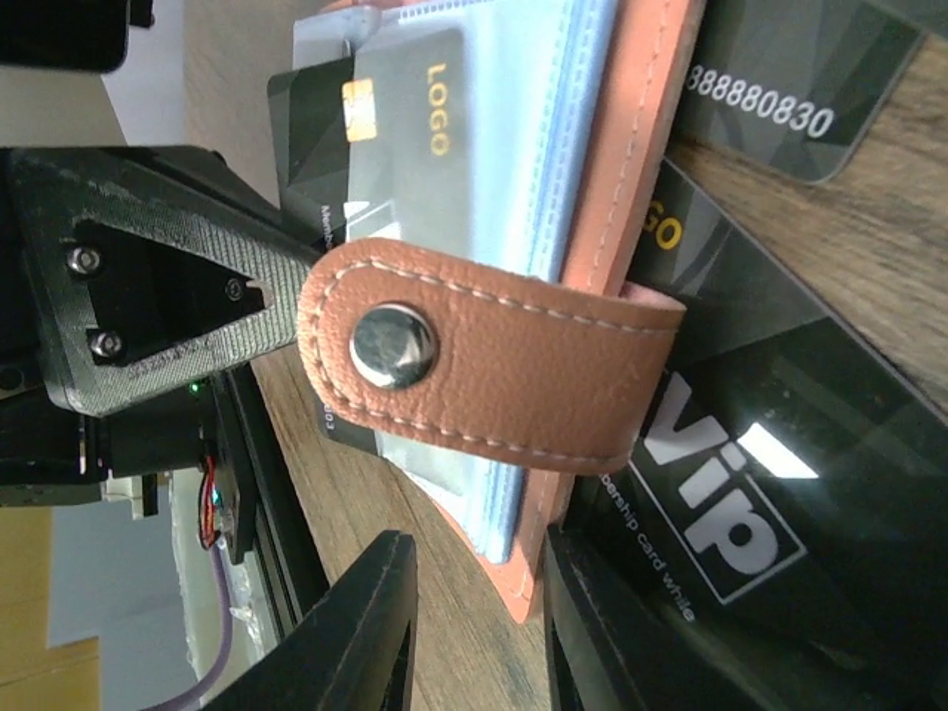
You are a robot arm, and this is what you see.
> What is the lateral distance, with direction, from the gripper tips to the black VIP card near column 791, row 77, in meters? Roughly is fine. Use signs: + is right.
0.03
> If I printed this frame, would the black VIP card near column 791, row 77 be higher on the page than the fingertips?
yes
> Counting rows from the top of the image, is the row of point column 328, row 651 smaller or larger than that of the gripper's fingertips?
larger
